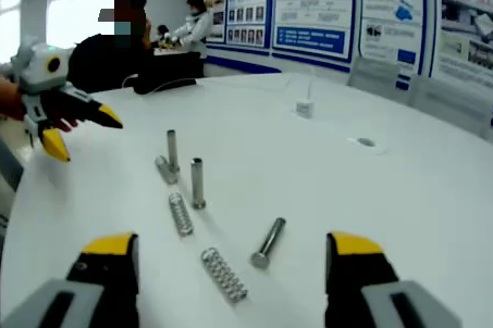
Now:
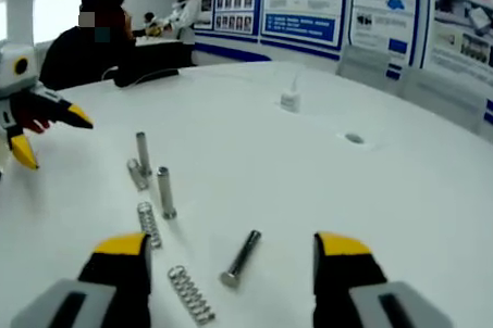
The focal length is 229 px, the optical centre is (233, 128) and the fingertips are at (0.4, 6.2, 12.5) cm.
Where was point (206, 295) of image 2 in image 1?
[238, 274]
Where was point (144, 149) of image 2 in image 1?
[173, 146]
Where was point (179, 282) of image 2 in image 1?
[212, 263]
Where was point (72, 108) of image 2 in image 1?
[102, 108]
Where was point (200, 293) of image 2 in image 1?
[233, 272]
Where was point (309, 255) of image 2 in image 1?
[322, 254]
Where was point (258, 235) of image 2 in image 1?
[283, 222]
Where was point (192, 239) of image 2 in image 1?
[221, 226]
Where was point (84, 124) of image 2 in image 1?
[114, 124]
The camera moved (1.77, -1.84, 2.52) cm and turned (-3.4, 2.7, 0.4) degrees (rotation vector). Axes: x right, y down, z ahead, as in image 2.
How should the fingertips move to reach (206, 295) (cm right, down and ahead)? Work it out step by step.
Same point in image 1: (238, 274)
Lens distortion: too large to triangulate
Depth ≈ 14.3 cm
Right of the camera ≈ -2.1 cm
Down from the camera ≈ 13.1 cm
From the fingertips = (right, down, depth) − fingertips = (-2.1, 13.1, 14.3) − (0.4, 6.2, 12.5) = (-2.5, 6.9, 1.8) cm
Between the fingers? no
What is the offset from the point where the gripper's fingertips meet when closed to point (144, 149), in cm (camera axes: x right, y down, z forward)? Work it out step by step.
Same point in image 1: (173, 146)
Lens distortion: too large to triangulate
Depth ≈ 25.9 cm
Right of the camera ≈ -10.7 cm
Down from the camera ≈ 2.5 cm
From the fingertips = (right, down, depth) − fingertips = (-10.7, 2.5, 25.9) − (0.4, 6.2, 12.5) = (-11.1, -3.7, 13.4) cm
Between the fingers? no
